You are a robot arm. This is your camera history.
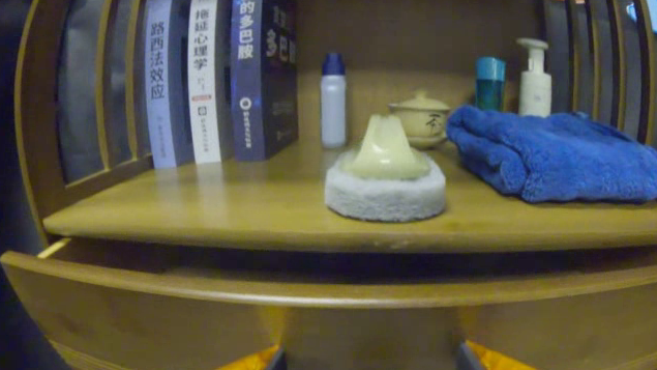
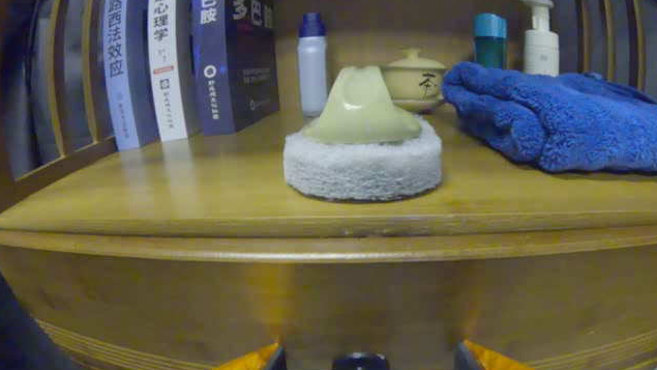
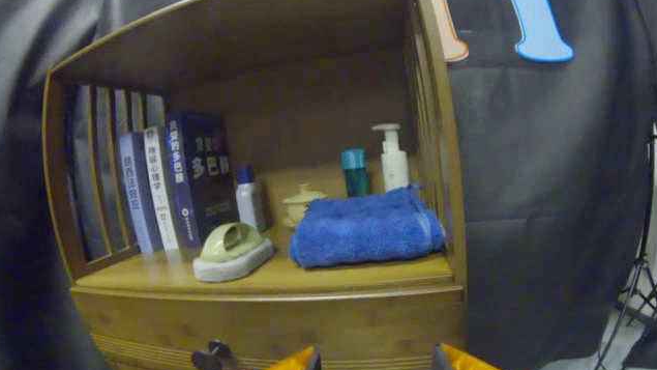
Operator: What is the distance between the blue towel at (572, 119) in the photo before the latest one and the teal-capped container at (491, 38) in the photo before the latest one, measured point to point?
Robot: I'd say 237 mm.
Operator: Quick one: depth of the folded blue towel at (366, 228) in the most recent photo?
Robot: Around 357 mm.
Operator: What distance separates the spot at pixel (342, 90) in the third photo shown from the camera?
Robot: Estimated at 659 mm.
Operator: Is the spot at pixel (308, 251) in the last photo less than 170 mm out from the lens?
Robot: no
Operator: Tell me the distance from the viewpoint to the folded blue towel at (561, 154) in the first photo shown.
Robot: I'd estimate 191 mm.
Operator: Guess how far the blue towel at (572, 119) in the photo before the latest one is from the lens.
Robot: The camera is 141 mm from the blue towel at (572, 119) in the photo before the latest one.
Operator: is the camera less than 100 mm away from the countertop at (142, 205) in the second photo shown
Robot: no
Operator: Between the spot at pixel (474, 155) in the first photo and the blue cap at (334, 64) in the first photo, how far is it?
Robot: Just about 231 mm.
